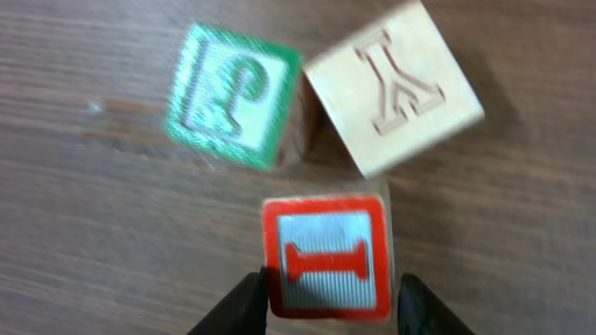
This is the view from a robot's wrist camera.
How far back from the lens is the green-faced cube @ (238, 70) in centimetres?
9.1 cm
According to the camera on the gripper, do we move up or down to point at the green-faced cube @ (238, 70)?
up
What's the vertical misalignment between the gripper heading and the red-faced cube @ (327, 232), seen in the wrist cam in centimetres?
1.6 cm up
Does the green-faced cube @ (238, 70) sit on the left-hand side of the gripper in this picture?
yes
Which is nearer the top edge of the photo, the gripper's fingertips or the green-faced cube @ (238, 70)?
the green-faced cube @ (238, 70)
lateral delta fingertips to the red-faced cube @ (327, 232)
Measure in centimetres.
0.1 cm to the left
